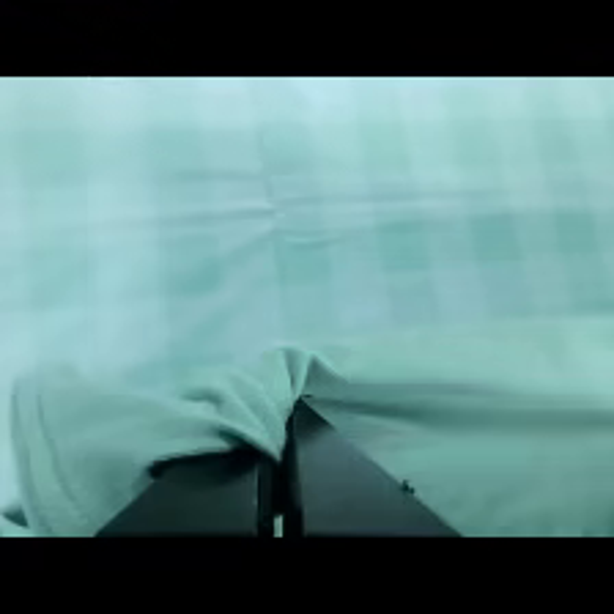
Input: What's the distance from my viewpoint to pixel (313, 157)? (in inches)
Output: 18.0 in
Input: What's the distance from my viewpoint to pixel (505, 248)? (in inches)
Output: 19.4 in
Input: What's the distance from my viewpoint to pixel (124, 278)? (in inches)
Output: 15.9 in
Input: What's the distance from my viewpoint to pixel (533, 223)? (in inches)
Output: 19.9 in
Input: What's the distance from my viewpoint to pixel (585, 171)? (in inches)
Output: 21.0 in
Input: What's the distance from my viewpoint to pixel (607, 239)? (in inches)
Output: 20.7 in
